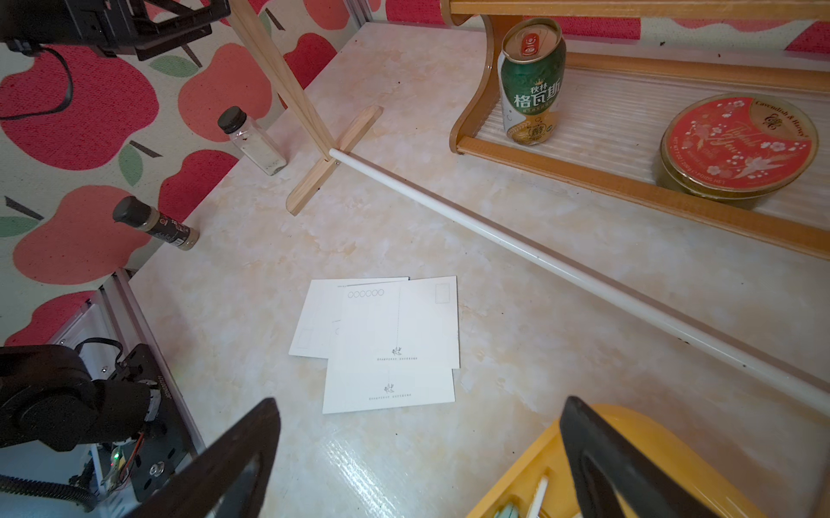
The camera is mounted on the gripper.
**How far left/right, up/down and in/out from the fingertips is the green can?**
right: 105 millimetres; up: 115 millimetres; forward: 256 millimetres

